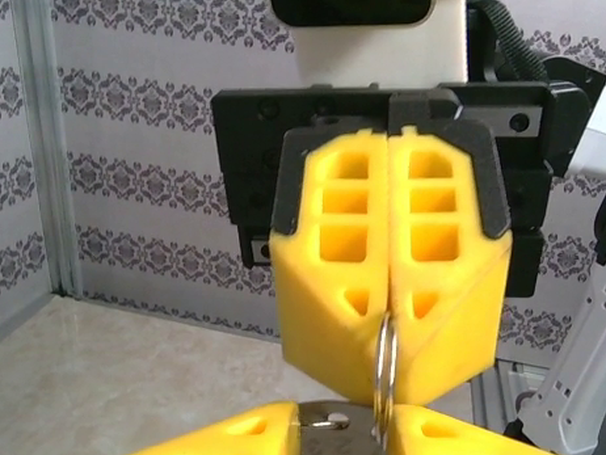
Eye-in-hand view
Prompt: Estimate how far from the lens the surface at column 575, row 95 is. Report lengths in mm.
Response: around 230 mm

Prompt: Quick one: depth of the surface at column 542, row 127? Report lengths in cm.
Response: around 15.5 cm

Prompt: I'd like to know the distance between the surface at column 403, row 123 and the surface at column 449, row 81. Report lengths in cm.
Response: around 3.8 cm

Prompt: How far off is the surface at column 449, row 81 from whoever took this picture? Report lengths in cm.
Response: around 16.1 cm

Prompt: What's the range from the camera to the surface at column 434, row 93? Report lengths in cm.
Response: around 14.3 cm

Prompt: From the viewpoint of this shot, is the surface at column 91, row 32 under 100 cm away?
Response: yes

